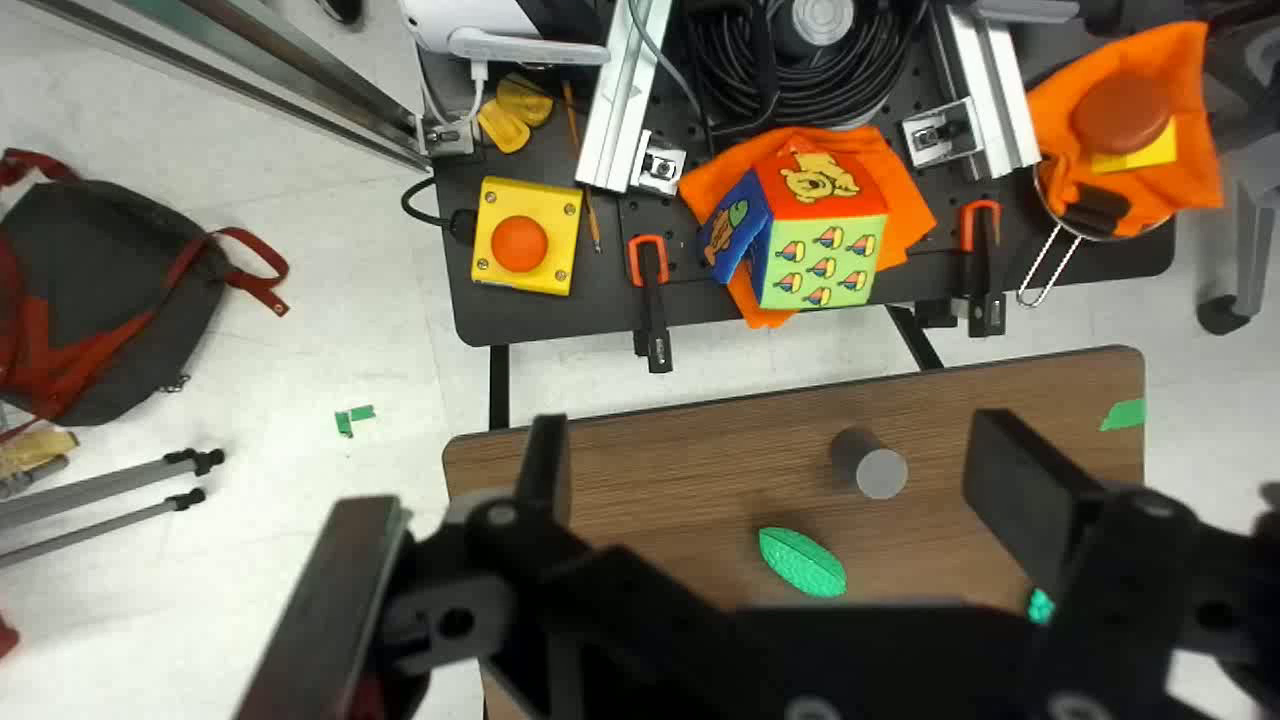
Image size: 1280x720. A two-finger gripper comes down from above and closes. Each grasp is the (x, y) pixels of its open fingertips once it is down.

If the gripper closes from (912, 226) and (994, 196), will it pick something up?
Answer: No

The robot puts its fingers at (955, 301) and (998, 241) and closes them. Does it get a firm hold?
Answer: No

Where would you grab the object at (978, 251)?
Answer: [[933, 288], [1015, 260]]

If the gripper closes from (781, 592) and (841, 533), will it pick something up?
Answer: Yes

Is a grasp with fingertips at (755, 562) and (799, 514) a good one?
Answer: Yes

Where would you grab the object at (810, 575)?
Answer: [[769, 576], [810, 518]]

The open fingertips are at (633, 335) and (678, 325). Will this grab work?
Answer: Yes

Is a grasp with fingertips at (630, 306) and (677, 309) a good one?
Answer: Yes

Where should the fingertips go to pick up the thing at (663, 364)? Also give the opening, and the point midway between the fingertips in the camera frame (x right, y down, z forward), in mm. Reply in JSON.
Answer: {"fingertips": [[630, 305], [672, 297]], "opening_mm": 36, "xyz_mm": [6, -51, 606]}

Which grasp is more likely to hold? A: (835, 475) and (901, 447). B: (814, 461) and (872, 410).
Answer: A

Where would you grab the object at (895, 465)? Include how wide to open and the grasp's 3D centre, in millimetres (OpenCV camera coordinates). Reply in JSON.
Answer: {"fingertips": [[840, 486], [896, 435]], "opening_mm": 64, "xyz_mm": [189, 83, 620]}

